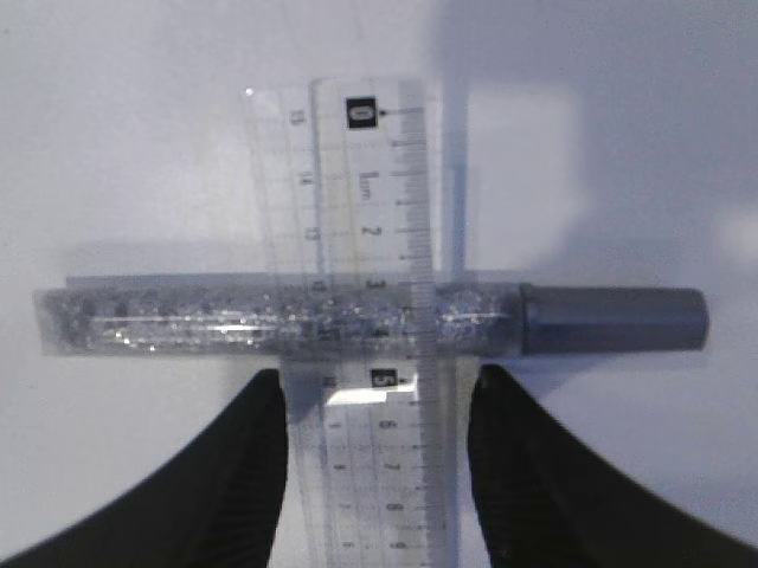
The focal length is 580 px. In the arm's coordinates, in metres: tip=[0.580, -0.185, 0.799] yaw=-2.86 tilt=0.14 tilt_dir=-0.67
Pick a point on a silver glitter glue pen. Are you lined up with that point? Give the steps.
Silver glitter glue pen: pixel (272, 320)
Spot straight below the gripper: (376, 382)
Offset right in the image ≈ -0.021 m
Offset up in the image ≈ 0.014 m
Image right, in the arm's axes = (cos(yaw), sin(yaw)) = (cos(-2.86), sin(-2.86)) = (-0.961, -0.278)
Image up, in the arm's axes = (-sin(yaw), cos(yaw)) = (0.278, -0.961)
Move = offset right × image right + offset up × image up = -0.021 × (-0.961, -0.278) + 0.014 × (0.278, -0.961) = (0.024, -0.008) m
New position = tip + move = (0.580, -0.185) + (0.024, -0.008) = (0.604, -0.193) m
Length of the move = √(0.024² + (-0.008)²) = 0.025 m
Lined up (within 0.02 m)? 0.025 ≥ 0.02, so no
